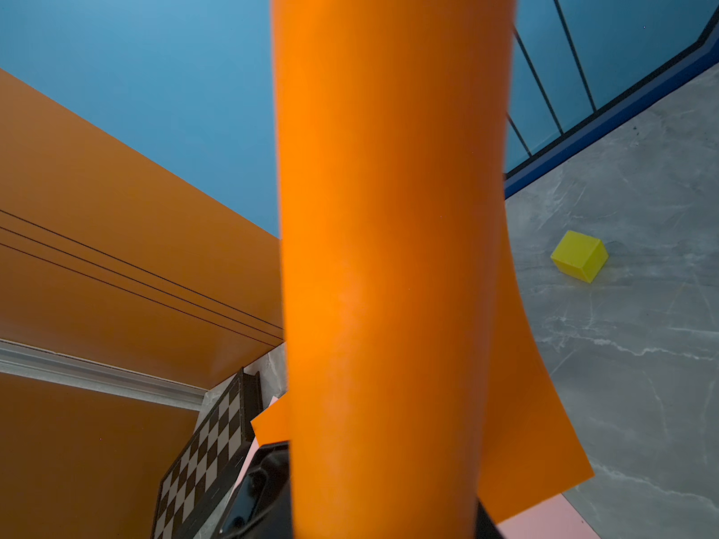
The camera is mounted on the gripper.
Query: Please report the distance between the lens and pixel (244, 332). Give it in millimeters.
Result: 650 mm.
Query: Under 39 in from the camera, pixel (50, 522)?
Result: Yes.
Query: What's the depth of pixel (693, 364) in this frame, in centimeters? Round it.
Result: 20 cm.
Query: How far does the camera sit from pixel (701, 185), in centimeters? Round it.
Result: 23 cm.
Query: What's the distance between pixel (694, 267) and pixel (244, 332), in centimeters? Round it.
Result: 67 cm.
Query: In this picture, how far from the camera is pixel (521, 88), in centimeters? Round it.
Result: 30 cm.
